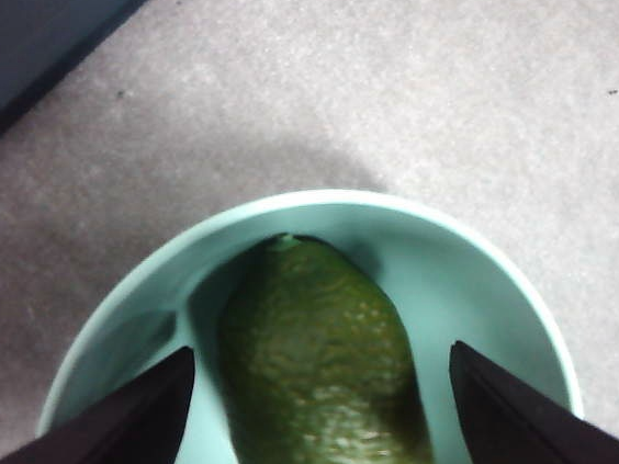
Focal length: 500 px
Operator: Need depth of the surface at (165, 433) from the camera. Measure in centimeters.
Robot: About 10.4cm.
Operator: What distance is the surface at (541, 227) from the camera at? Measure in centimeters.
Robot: About 18.4cm.
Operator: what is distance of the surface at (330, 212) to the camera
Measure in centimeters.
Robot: About 12.2cm.
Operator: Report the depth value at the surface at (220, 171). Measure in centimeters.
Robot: About 16.2cm.
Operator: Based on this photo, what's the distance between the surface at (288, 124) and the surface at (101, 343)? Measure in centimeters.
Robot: About 9.3cm.
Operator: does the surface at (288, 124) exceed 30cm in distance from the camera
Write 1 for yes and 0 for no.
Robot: 0
